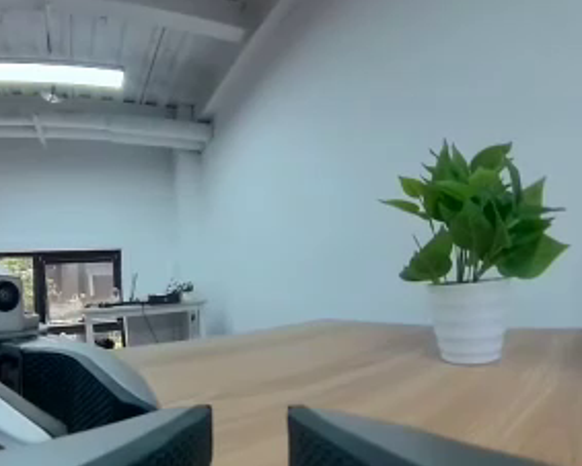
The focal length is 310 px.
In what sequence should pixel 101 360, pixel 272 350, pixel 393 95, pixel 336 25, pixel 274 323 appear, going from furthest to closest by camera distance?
pixel 274 323 → pixel 336 25 → pixel 393 95 → pixel 272 350 → pixel 101 360

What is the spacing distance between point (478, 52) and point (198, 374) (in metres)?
1.28

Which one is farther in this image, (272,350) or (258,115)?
(258,115)

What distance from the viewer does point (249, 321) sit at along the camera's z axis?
221.0 centimetres

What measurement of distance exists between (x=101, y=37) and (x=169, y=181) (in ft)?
5.17

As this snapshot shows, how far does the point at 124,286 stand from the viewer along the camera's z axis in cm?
280.4

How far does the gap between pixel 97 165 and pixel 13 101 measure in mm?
1063

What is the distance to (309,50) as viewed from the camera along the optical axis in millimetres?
1705

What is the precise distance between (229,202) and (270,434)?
2.40m

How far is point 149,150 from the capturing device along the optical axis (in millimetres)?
3101

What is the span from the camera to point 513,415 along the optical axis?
197 millimetres

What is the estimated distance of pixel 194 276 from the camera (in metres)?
3.00

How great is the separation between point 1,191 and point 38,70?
59.50 inches

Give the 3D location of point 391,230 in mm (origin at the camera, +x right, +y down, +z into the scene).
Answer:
(418, -11, 1283)

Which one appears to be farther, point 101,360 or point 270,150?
point 270,150

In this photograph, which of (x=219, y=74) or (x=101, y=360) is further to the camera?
(x=219, y=74)

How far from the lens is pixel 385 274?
4.255 ft

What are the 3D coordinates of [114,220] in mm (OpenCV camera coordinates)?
(-1776, -147, 2818)

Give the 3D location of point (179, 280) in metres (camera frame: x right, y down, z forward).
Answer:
(-1.154, 0.491, 3.066)

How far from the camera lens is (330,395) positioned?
294mm

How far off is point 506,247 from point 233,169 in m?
2.34

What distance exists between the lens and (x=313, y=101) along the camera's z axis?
5.539 feet

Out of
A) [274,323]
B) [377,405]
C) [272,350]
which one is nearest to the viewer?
[377,405]
